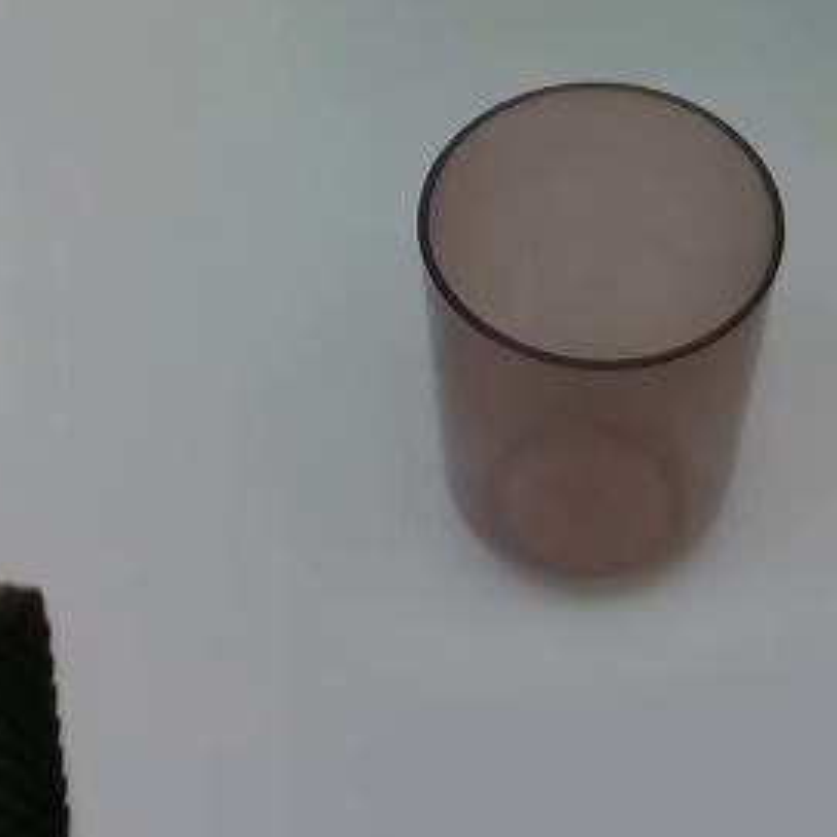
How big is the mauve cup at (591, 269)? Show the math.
Actual size ≈ 10.5 cm
Endpoints: (524, 563), (633, 88)
Size in the image = √((633 - 524)² + (563 - 88)²) = 487 px
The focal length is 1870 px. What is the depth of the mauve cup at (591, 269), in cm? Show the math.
Distance = focal length × actual size / size in the image = 1870 × 10.5 / 487 = 40.3 cm
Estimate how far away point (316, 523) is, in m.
0.421
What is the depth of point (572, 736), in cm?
39.0
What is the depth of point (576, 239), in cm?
40.1
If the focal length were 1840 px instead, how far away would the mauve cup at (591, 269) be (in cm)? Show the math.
Distance = focal length × actual size / size in the image = 1840 × 10.5 / 487 = 39.7 cm
